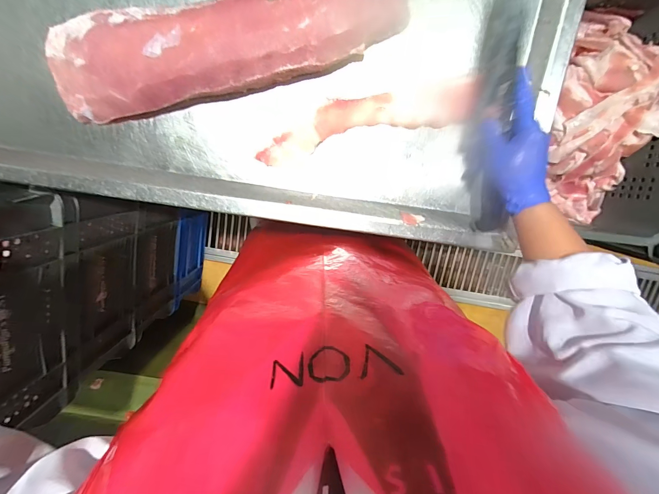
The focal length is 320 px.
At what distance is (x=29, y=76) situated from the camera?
0.492 m

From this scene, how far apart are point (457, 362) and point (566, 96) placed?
27.03 inches

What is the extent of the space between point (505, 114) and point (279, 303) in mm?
363

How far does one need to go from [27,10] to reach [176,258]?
765 mm

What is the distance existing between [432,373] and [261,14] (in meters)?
0.463

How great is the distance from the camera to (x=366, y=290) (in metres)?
0.322

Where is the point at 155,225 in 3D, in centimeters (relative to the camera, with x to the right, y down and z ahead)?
(-54.7, -6.8, 100.8)

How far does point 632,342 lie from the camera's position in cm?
28.8

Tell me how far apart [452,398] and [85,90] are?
1.933 ft

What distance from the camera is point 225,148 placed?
50.4cm

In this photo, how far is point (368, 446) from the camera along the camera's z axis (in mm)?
177

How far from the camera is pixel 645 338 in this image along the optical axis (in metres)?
0.287

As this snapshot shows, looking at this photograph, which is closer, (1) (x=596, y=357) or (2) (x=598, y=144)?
(1) (x=596, y=357)

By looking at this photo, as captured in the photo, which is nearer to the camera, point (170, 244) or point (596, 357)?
point (596, 357)

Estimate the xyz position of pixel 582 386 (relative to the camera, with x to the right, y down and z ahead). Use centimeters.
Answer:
(23.0, 12.6, 29.1)

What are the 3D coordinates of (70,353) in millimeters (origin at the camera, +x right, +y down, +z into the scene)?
(-560, 230, 693)

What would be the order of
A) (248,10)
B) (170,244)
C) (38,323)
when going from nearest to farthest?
(248,10) < (38,323) < (170,244)

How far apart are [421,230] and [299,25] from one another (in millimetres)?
330

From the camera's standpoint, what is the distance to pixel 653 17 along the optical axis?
662mm

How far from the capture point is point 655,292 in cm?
149.5

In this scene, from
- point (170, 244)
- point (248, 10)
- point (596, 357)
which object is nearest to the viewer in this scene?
point (596, 357)

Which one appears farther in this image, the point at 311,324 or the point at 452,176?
the point at 452,176

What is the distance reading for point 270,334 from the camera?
26.8 cm
